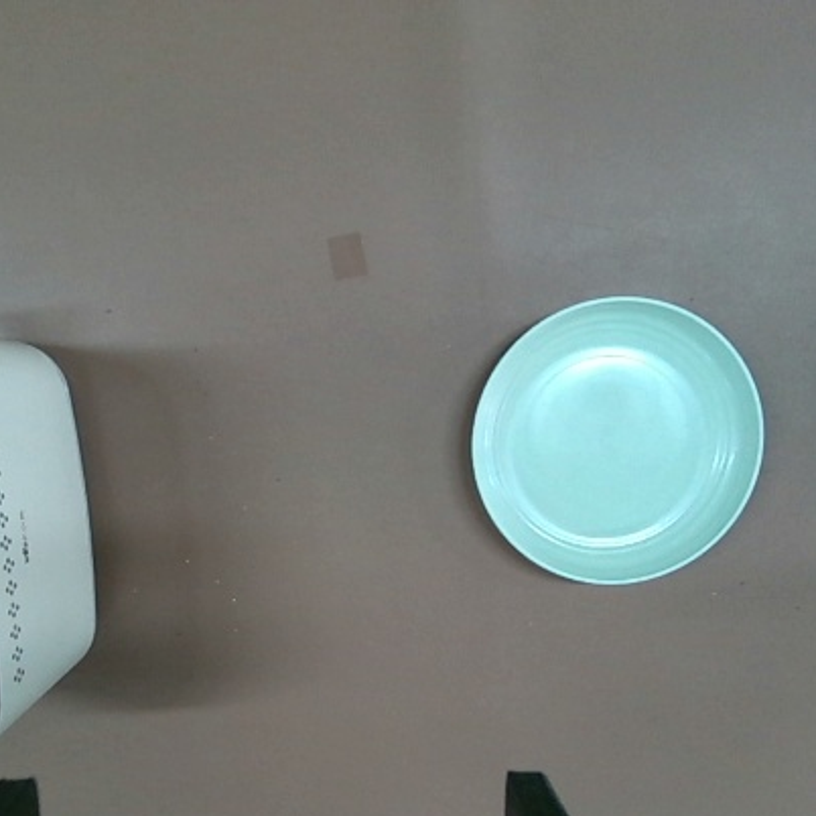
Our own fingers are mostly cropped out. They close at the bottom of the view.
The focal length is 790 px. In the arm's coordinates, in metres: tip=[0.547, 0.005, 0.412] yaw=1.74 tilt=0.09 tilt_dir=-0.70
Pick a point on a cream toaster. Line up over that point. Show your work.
Cream toaster: at (27, 528)
Where the gripper would land: (355, 494)
Gap right in the picture ≈ -0.195 m
Gap up in the picture ≈ -0.001 m
Picture right, in the arm's axes = (cos(yaw), sin(yaw)) = (cos(1.74), sin(1.74)) = (-0.168, 0.986)
Picture up, in the arm's axes = (-sin(yaw), cos(yaw)) = (-0.986, -0.168)
Move = gap right × picture right + gap up × picture up = -0.195 × (-0.168, 0.986) + (-0.001) × (-0.986, -0.168) = (0.034, -0.192) m
Goal = tip + move = (0.547, 0.005) + (0.034, -0.192) = (0.581, -0.187) m
Length of the move = √(0.034² + (-0.192)²) = 0.195 m
Lined up before the move (within 0.02 m)? 0.195 ≥ 0.02, so no
